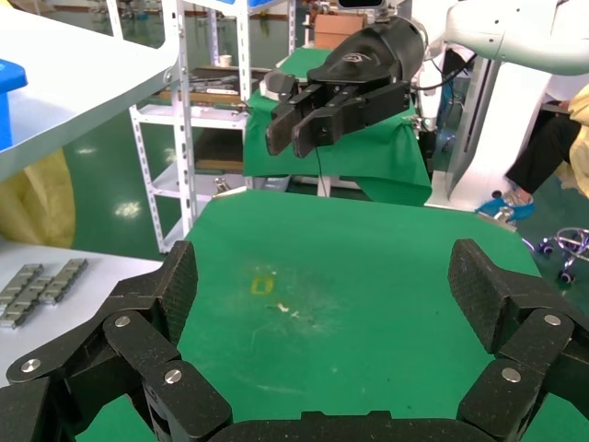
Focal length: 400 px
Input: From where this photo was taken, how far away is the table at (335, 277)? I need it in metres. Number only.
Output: 0.615
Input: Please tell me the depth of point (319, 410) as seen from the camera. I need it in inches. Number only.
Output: 16.9
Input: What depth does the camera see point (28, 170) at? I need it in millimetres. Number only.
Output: 753
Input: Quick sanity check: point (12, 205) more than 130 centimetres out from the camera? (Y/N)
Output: N.
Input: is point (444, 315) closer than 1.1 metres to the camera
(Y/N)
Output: Y.
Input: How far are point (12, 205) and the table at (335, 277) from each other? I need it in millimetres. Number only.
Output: 649
